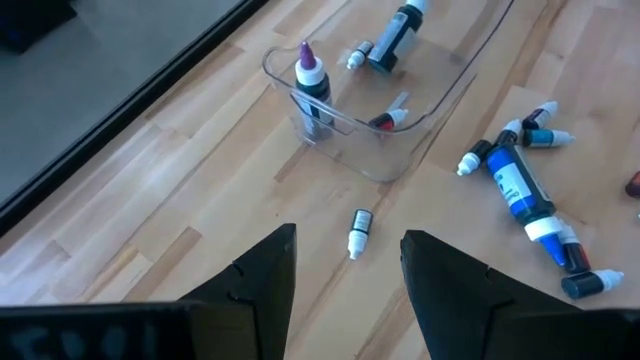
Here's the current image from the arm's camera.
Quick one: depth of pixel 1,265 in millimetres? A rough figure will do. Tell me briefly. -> 358 mm from the camera.
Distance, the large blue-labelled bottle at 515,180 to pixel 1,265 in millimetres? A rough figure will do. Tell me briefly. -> roughly 553 mm
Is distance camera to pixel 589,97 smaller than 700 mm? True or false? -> true
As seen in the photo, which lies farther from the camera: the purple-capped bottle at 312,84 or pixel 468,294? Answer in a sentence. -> The more distant is the purple-capped bottle at 312,84.
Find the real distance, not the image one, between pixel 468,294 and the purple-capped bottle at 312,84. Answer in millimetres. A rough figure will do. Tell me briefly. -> Close to 259 mm.
